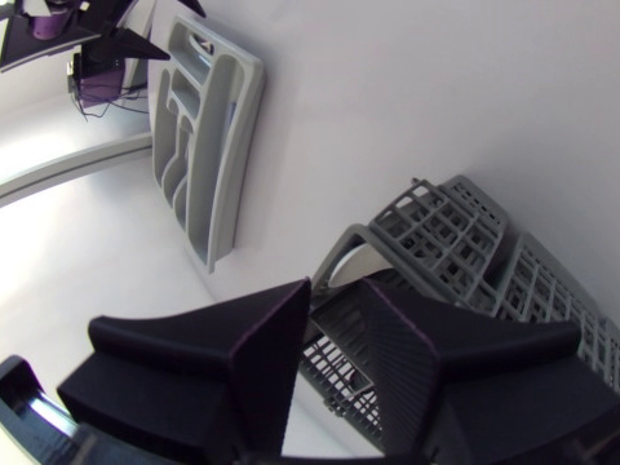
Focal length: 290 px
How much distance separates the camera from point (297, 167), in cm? The depth of point (297, 167) is 30.4 centimeters.
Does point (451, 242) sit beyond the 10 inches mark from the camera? no
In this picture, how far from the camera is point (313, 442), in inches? Point (313, 442) appears at a camera distance of 21.5 inches.
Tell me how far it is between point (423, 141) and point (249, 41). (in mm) Point (423, 141) and point (249, 41) sit about 242 millimeters from each other.
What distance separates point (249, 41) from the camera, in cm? The z-distance from the camera to point (249, 41) is 28.9 centimeters.
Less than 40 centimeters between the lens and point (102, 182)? no
